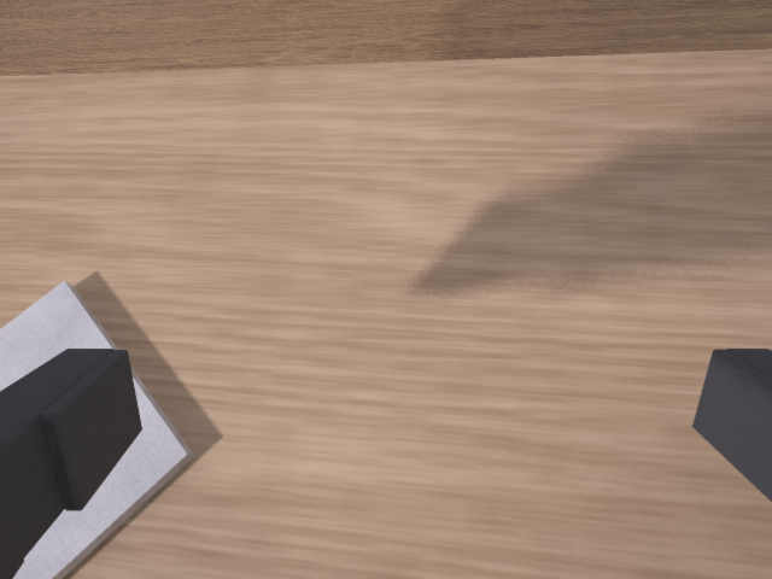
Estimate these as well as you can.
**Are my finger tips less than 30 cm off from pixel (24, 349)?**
Yes.

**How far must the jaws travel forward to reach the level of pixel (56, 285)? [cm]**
The approach depth from the fingertips to pixel (56, 285) is about 6.3 cm.

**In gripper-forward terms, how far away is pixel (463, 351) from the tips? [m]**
The gripper's remaining advance to be level with pixel (463, 351) is 0.031 m.

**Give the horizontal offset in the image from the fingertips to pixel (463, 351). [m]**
To be in line with pixel (463, 351), the fingertips should slide 0.014 m to the right.

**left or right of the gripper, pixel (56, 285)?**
With respect to the fingers, pixel (56, 285) is located on the left.

